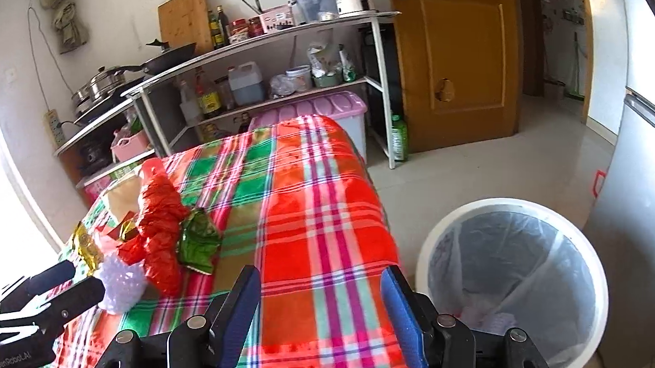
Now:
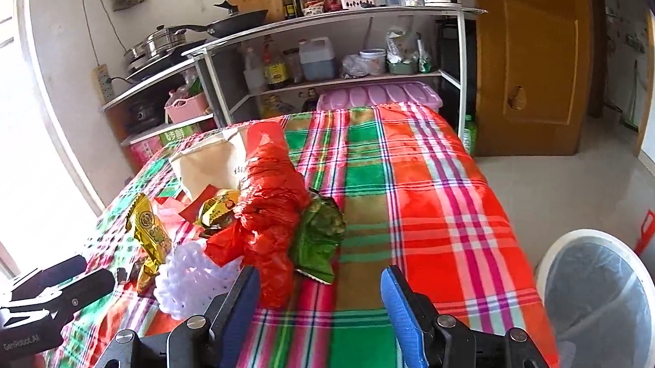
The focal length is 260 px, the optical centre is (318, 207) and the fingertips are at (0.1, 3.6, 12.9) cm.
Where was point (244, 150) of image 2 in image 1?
[144, 181]
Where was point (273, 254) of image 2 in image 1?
[159, 252]
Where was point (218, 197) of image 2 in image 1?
[131, 219]
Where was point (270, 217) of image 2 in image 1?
[155, 226]
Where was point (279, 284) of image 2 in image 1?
[165, 274]
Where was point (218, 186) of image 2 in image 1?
[135, 211]
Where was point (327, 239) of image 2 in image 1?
[207, 240]
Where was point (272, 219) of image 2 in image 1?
[157, 228]
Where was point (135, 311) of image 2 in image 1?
[87, 315]
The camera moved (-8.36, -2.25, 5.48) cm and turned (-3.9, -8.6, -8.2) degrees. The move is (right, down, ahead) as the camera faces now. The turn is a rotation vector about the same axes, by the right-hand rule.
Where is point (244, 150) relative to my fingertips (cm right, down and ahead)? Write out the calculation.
In image 1: (144, 181)
Lens distortion: too large to triangulate
Depth by eye ≈ 21.6 cm
Right of the camera ≈ -6.5 cm
Down from the camera ≈ -5.0 cm
Offset = (right, down, depth) − fingertips = (-6.5, -5.0, 21.6) − (0.1, 3.6, 12.9) = (-6.6, -8.6, 8.7) cm
Is that point where the fingertips would close? no
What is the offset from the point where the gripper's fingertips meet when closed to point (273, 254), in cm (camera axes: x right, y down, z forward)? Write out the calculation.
In image 1: (159, 252)
Lens distortion: too large to triangulate
Depth by eye ≈ 16.3 cm
Right of the camera = (x − centre x) × depth ÷ focal length = (273 − 318) × 16.3 ÷ 260 = -2.8 cm
Down from the camera = (y − centre y) × depth ÷ focal length = (254 − 207) × 16.3 ÷ 260 = 2.9 cm
Offset = (right, down, depth) − fingertips = (-2.8, 2.9, 16.3) − (0.1, 3.6, 12.9) = (-2.9, -0.7, 3.4) cm
Is that point where the fingertips would close? no
